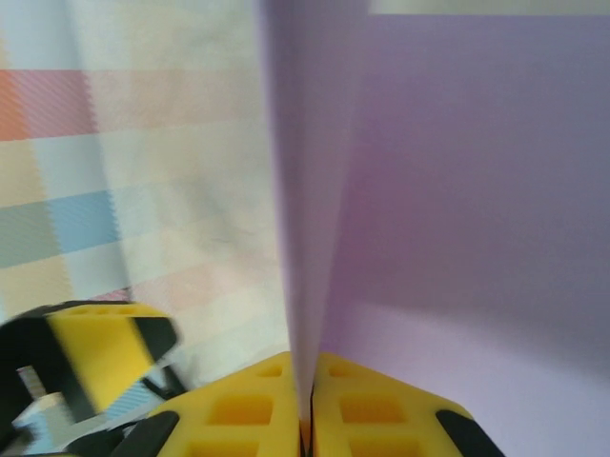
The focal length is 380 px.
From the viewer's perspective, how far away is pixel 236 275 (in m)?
0.246

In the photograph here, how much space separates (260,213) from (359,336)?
0.271ft

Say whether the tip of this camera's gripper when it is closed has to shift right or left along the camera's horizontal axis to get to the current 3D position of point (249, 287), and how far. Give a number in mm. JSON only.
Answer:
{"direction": "left", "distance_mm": 34}

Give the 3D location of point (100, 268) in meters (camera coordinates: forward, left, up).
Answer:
(0.608, 0.327, -0.062)

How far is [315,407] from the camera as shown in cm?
6.4

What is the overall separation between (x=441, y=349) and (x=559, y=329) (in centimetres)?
4.0

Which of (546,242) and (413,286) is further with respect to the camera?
(413,286)

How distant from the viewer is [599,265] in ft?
0.276

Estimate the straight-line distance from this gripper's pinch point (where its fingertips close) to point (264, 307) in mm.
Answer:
135

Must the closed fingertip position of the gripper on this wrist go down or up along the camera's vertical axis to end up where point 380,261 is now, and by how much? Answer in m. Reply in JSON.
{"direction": "up", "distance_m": 0.023}

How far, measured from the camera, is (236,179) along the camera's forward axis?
21.3 cm

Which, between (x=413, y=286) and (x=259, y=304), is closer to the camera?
(x=413, y=286)

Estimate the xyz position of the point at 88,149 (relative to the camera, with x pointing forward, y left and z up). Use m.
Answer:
(0.549, 0.314, 0.120)

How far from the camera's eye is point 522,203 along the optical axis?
9.4 cm

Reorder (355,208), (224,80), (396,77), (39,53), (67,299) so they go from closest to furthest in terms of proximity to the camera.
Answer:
(396,77) → (355,208) → (224,80) → (39,53) → (67,299)

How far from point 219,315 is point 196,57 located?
0.600 ft

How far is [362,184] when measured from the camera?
137 millimetres

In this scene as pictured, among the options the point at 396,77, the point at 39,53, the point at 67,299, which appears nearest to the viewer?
the point at 396,77

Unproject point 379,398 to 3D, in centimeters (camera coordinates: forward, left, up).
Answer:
(7.0, -1.5, -3.2)

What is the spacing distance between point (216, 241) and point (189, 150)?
66 mm

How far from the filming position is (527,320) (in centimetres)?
10.0

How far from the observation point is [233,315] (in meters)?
0.267

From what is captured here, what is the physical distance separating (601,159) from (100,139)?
0.560m

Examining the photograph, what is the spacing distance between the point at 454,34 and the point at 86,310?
8.18 inches

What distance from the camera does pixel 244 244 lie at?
0.226 m

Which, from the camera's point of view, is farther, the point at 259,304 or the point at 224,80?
the point at 259,304

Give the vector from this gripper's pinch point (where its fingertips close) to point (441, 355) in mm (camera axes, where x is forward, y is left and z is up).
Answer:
(34, -47, -8)
